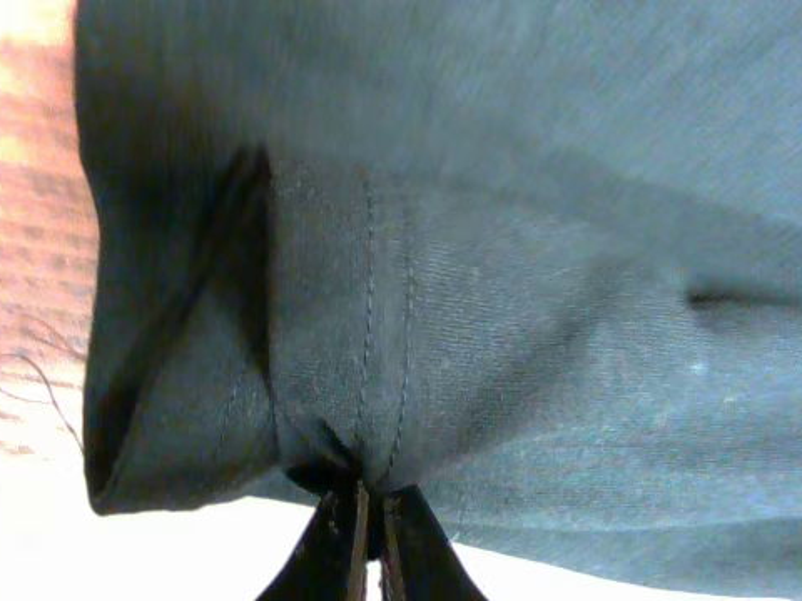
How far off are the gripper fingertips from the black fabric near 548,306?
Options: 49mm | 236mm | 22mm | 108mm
49mm
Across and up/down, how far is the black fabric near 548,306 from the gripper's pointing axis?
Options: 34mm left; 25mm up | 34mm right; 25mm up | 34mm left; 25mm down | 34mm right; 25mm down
34mm right; 25mm up
